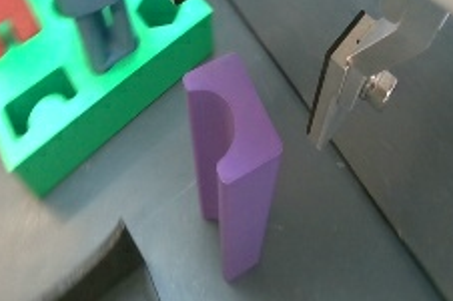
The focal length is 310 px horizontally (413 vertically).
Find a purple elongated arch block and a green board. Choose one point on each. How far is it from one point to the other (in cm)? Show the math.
Purple elongated arch block: at (237, 149), depth ≈ 16.3 cm
Green board: at (45, 107), depth ≈ 29.5 cm
Gap across the image ≈ 18.1 cm
Depth gap = 29.5 − 16.3 = 13.2 cm
Distance = √(gap across the image² + depth gap²) = √(18.1² + 13.2²) = 22.4 cm
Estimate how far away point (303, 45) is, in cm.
35.8
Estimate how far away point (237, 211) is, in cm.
18.6
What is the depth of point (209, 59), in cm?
39.2
